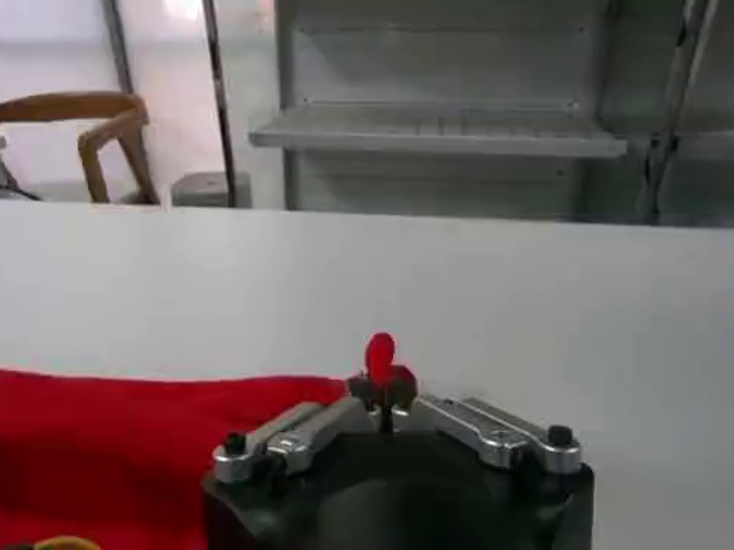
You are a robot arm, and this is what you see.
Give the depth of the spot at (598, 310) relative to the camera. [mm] ~373 mm
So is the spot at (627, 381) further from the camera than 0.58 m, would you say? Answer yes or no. No
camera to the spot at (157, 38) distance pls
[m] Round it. ~1.78 m
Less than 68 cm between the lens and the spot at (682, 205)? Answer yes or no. No
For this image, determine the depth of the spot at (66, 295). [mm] ~402 mm
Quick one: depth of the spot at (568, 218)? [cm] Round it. ~154 cm
